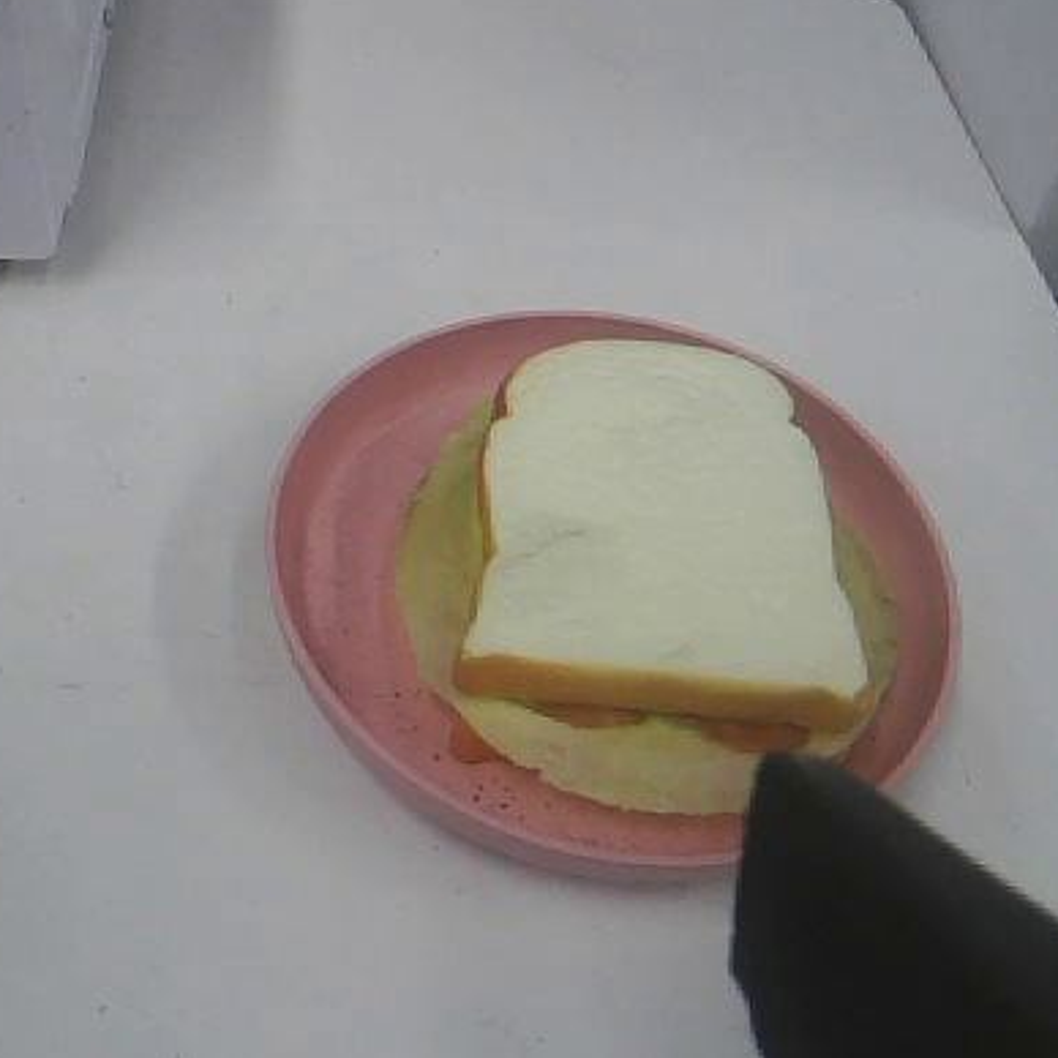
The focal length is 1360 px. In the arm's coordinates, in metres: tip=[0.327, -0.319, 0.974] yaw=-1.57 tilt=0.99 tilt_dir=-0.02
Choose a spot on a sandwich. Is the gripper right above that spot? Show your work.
Sandwich: pixel (653, 565)
Where the gripper would land: below the picture
Error right in the picture ≈ 0.099 m
Error up in the picture ≈ 0.165 m
Picture right, in the arm's axes = (cos(yaw), sin(yaw)) = (cos(-1.57), sin(-1.57)) = (0.001, -1.000)
Picture up, in the arm's axes = (-sin(yaw), cos(yaw)) = (1.000, 0.001)
Move = error right * picture right + error up * picture up = 0.099 * (0.001, -1.000) + 0.165 * (1.000, 0.001) = (0.165, -0.099) m
Target = tip + move = (0.327, -0.319) + (0.165, -0.099) = (0.492, -0.418) m
Length of the move = sqrt(0.165^2 + (-0.099)^2) = 0.192 m
Lined up (within 0.02 m)? 0.192 >= 0.02, so no
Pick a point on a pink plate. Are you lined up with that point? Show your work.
Pink plate: pixel (339, 582)
Where the gripper would land: below the picture
Error right in the picture ≈ 0.012 m
Error up in the picture ≈ 0.188 m
Picture right, in the arm's axes = (cos(yaw), sin(yaw)) = (cos(-1.57), sin(-1.57)) = (0.001, -1.000)
Picture up, in the arm's axes = (-sin(yaw), cos(yaw)) = (1.000, 0.001)
Move = error right * picture right + error up * picture up = 0.012 * (0.001, -1.000) + 0.188 * (1.000, 0.001) = (0.188, -0.012) m
Target = tip + move = (0.327, -0.319) + (0.188, -0.012) = (0.515, -0.331) m
Length of the move = sqrt(0.188^2 + (-0.012)^2) = 0.188 m
Lined up (within 0.02 m)? 0.188 >= 0.02, so no
